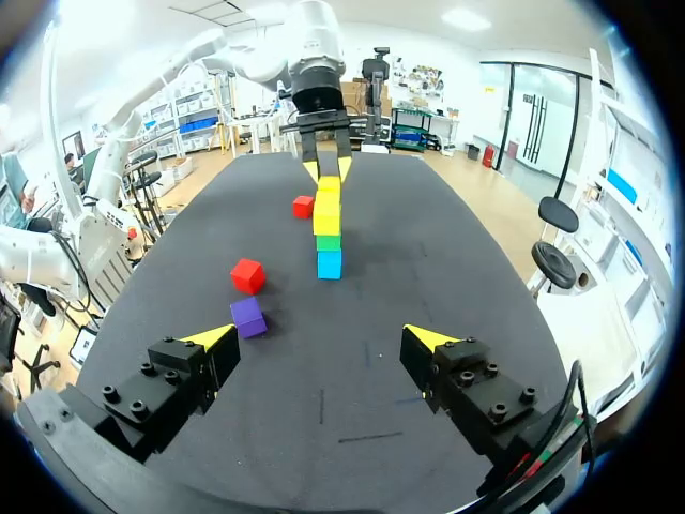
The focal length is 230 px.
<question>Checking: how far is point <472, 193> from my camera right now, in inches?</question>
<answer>93.5 inches.</answer>
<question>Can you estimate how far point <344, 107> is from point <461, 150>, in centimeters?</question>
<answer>Approximately 508.6 centimeters.</answer>
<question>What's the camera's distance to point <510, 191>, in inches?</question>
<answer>Around 102.2 inches.</answer>
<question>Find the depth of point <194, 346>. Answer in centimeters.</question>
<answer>Roughly 6.6 centimeters from the viewpoint.</answer>
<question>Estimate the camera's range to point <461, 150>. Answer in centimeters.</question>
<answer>It's 399.0 centimeters away.</answer>
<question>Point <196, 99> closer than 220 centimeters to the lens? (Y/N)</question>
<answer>N.</answer>
